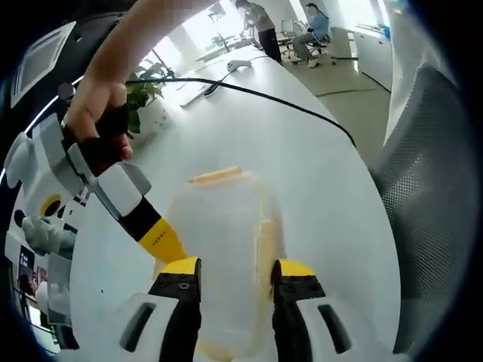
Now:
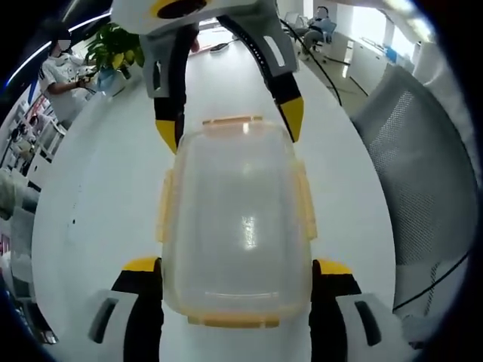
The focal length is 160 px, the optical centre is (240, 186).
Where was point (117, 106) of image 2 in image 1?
hidden
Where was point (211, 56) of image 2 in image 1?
[206, 100]
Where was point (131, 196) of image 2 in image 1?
[140, 283]
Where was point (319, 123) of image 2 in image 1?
[323, 194]
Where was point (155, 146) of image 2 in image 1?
hidden
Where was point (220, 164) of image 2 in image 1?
hidden
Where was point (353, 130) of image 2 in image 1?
[373, 188]
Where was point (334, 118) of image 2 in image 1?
[346, 176]
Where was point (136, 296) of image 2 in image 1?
on the gripper
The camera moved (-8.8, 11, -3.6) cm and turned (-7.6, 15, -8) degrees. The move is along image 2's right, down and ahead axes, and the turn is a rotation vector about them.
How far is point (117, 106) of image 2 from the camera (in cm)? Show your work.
Same point in image 1: hidden, so can't triangulate
Depth by eye ≈ 38.7 cm
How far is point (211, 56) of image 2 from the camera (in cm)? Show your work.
Same point in image 1: (206, 100)
Lens distortion: too large to triangulate
Depth by eye ≈ 46.0 cm
